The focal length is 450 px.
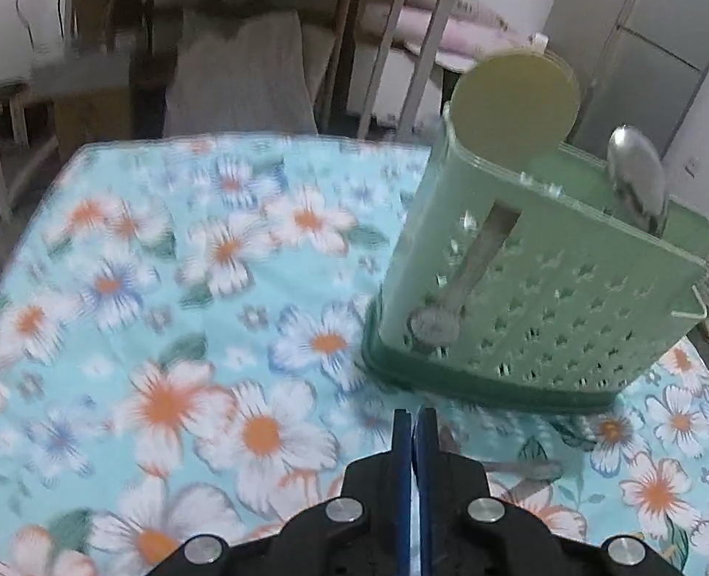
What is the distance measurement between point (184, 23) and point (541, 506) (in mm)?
1474

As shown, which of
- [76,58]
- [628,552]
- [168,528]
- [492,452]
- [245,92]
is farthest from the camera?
[245,92]

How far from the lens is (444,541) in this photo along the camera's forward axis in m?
0.069

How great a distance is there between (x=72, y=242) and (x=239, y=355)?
16.8 cm

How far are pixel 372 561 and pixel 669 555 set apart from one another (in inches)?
9.44

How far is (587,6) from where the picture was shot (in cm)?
153.7

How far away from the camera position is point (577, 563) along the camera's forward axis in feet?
0.199

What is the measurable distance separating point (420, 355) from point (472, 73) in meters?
0.144

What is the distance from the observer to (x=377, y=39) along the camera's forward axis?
153.1 centimetres

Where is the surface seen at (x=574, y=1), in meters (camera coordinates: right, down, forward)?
(0.971, -1.379, 1.616)

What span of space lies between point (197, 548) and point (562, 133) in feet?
0.660

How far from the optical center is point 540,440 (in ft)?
0.765

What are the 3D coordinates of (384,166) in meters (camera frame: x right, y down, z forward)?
(0.025, -0.107, 0.388)

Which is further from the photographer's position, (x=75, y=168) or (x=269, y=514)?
(x=75, y=168)

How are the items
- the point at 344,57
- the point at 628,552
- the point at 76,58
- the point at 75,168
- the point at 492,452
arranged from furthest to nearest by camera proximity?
the point at 344,57 > the point at 76,58 > the point at 75,168 > the point at 492,452 > the point at 628,552

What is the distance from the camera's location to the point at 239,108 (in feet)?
4.225

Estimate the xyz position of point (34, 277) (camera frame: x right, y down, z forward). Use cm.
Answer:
(-22.2, -1.1, 25.3)

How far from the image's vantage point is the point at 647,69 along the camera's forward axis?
58.37 inches

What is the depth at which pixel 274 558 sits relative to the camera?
6.3 cm

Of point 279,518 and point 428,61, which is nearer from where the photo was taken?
point 279,518

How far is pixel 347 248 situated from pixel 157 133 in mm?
1162

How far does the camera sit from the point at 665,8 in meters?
1.265

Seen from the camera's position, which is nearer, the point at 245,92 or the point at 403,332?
the point at 403,332
